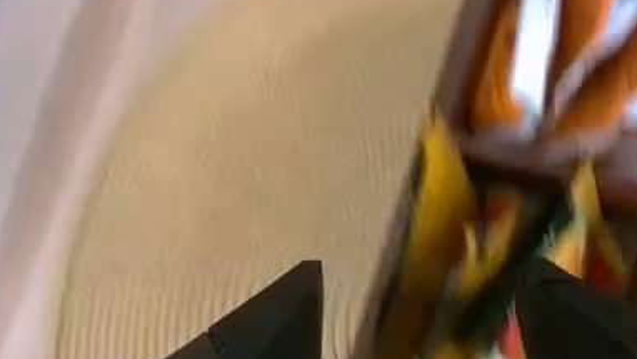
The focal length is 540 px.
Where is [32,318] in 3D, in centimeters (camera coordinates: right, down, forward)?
(-13.0, 6.4, 26.0)

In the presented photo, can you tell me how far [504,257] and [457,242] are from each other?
1.3 centimetres

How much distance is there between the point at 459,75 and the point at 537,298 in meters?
0.080

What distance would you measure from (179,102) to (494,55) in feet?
0.507

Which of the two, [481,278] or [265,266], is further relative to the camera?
[265,266]

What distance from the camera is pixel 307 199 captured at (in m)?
0.221

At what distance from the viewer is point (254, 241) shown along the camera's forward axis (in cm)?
22.5

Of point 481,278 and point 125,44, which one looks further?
point 125,44

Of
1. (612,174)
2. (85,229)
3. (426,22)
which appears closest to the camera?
(612,174)

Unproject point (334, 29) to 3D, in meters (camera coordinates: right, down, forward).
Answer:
(0.007, -0.064, 0.235)

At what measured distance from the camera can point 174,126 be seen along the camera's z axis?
25.5 centimetres

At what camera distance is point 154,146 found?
0.840 feet

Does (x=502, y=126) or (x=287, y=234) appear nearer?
(x=502, y=126)

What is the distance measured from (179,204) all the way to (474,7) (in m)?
0.150

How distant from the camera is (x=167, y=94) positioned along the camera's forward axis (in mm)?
260

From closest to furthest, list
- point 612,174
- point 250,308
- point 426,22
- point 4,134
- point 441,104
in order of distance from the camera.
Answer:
point 250,308 → point 612,174 → point 441,104 → point 426,22 → point 4,134

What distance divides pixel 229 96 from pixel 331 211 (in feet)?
0.240

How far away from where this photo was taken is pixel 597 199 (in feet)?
0.432

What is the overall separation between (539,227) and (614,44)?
4.9 centimetres

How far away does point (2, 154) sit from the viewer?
29.2 centimetres

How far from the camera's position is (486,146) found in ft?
0.475

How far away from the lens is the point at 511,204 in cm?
14.4

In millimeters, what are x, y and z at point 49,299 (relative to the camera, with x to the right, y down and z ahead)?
(-122, 55, 259)
